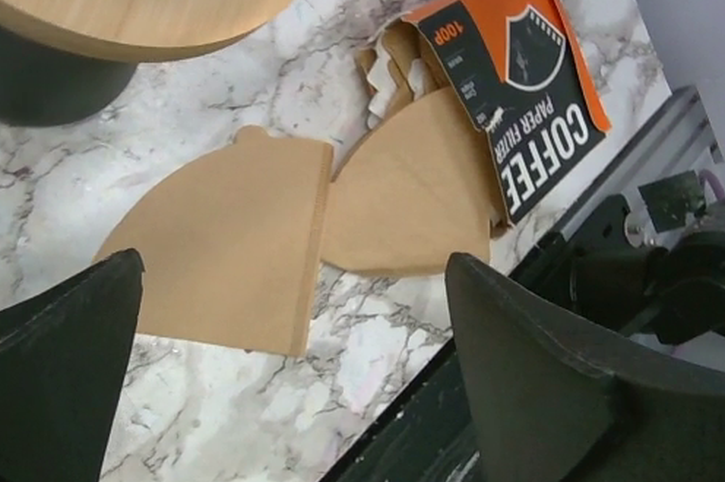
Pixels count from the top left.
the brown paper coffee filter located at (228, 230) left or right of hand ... left
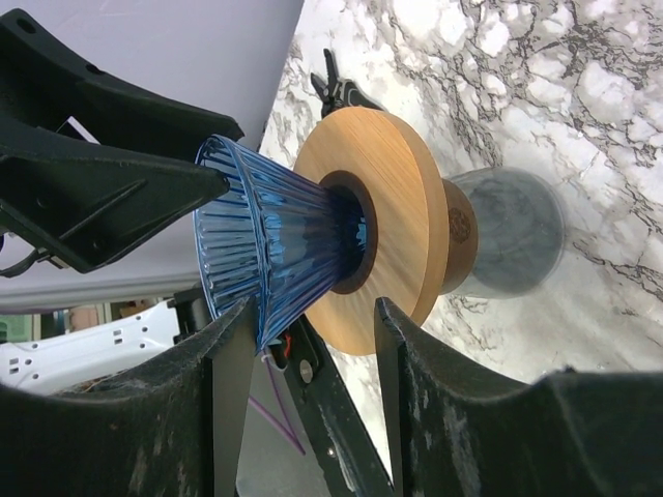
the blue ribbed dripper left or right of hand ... left
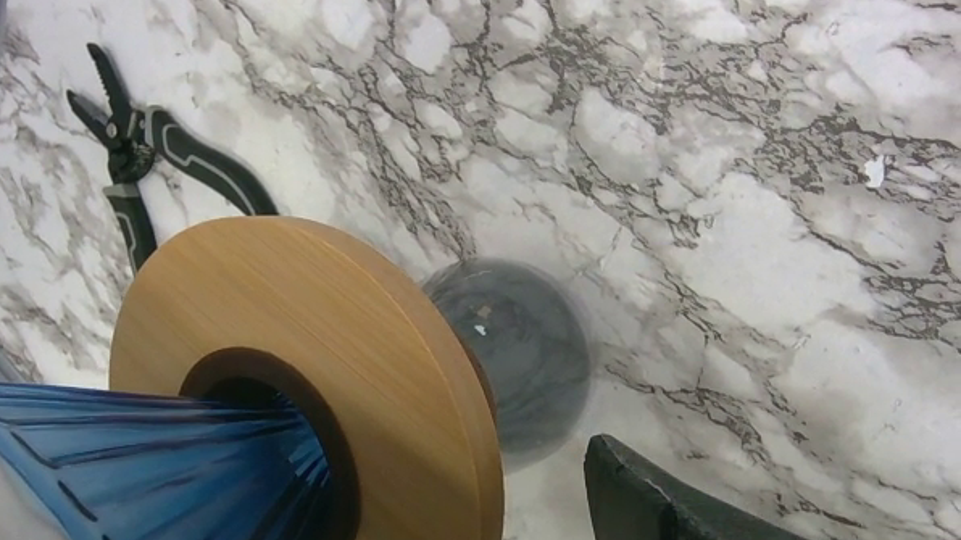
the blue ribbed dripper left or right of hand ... left
